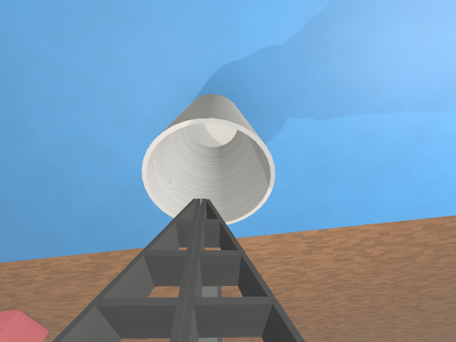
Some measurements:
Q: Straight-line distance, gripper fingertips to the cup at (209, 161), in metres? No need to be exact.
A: The cup at (209, 161) is 0.12 m away.
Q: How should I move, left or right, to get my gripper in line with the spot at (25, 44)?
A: Left!
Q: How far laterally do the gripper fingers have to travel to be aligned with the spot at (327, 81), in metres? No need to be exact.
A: About 0.12 m right.
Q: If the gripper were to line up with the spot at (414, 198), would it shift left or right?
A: It's right for the spot at (414, 198).
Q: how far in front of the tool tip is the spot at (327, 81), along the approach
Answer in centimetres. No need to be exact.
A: Looks like 14 cm.
